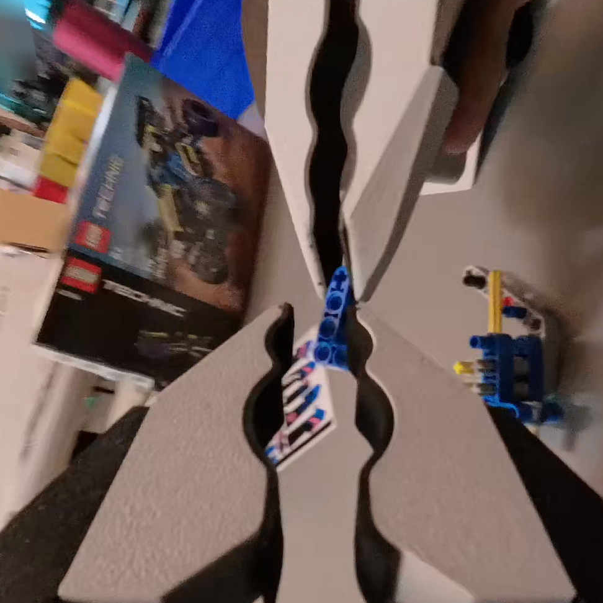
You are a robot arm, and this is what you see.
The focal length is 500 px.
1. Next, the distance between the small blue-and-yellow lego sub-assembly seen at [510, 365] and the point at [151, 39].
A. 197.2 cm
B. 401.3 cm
B
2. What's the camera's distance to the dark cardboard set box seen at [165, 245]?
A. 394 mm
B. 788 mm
A
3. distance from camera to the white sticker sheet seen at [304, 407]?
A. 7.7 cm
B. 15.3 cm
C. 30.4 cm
C
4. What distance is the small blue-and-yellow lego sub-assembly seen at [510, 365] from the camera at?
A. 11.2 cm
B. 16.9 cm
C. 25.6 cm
B
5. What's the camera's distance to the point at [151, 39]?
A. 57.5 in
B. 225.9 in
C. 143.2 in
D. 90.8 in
C
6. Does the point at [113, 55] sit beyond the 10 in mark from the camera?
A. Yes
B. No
A
